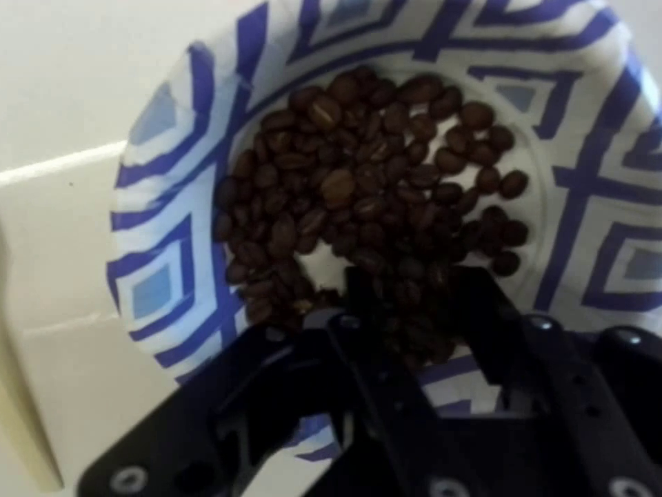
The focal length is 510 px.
### Judging by depth only, is pixel 467,446 nearer to the viewer than pixel 330,213? Return a boolean.
true

### Compute the norm of the vector from pixel 263,146 to pixel 467,446. Tell me briefly.
Around 9.4 centimetres, point to point.

### What distance is pixel 263,146 from the camera at? Tell me briefly.
Looks like 14.3 centimetres.

### How far apart, point to point, are pixel 590,275 and pixel 330,213? Tell me briefly.
~8.0 centimetres

